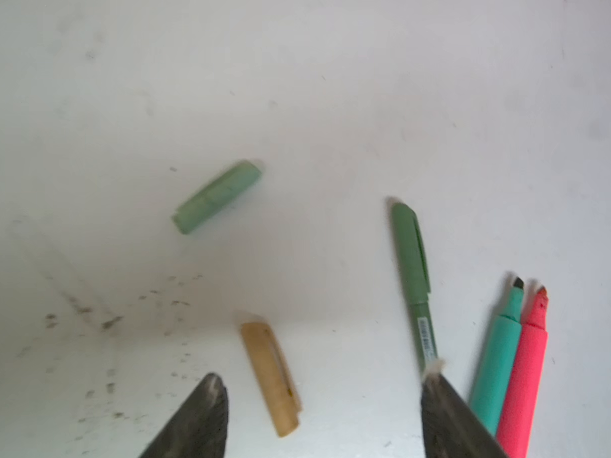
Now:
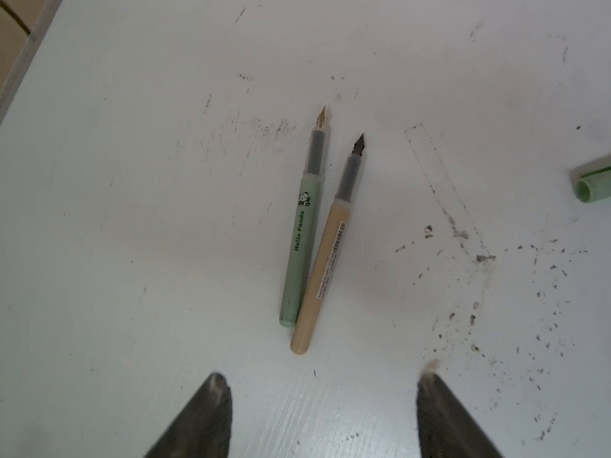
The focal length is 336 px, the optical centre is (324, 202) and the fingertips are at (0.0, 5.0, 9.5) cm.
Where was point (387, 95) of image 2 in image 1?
out of view
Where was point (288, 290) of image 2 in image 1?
out of view
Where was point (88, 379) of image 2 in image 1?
out of view
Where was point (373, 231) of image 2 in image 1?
out of view
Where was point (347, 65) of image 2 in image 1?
out of view
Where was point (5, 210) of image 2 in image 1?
out of view
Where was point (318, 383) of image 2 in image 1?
out of view
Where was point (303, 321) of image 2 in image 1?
out of view
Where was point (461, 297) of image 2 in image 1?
[96, 371]
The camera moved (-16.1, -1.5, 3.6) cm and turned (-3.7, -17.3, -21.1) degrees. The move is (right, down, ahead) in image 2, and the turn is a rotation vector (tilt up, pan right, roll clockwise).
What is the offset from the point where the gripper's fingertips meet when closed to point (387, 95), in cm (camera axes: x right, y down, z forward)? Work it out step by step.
In image 1: out of view, so can't triangulate
Depth ≈ 21.4 cm
Right of the camera ≈ 4.0 cm
Down from the camera ≈ -6.4 cm
Offset = (right, down, depth) − fingertips = (4.0, -6.4, 21.4) − (0.0, 5.0, 9.5) = (4.0, -11.4, 11.9) cm
If I closed now, would that point be between the fingertips? no
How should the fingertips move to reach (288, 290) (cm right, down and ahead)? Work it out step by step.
In image 1: out of view, so can't triangulate
Depth ≈ 19.2 cm
Right of the camera ≈ -2.1 cm
Down from the camera ≈ 4.7 cm
Offset = (right, down, depth) − fingertips = (-2.1, 4.7, 19.2) − (0.0, 5.0, 9.5) = (-2.1, -0.3, 9.7) cm
If I closed now, would that point be between the fingertips? no
